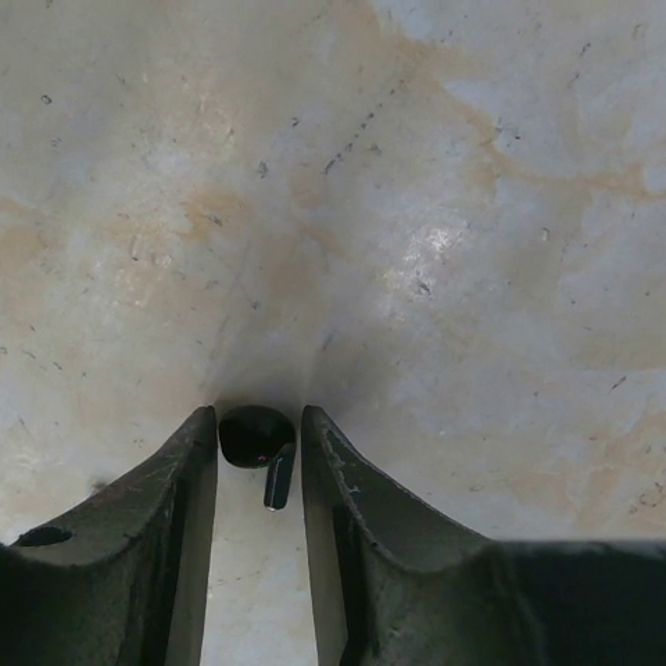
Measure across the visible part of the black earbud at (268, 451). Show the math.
True size ~ 2.4 cm
Edge pixels: (232, 409), (291, 478)
Apparent size = sqrt((291 - 232)**2 + (478 - 409)**2) = 91 px
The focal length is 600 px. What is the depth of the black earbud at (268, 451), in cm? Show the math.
Depth = focal length * true size / apparent size = 600 * 2.4 / 91 = 15.8 cm
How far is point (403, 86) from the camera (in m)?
0.123
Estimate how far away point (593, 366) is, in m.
0.143
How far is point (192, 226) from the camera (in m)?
0.135
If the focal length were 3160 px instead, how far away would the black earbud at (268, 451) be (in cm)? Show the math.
Depth = focal length * true size / apparent size = 3160 * 2.4 / 91 = 83.3 cm
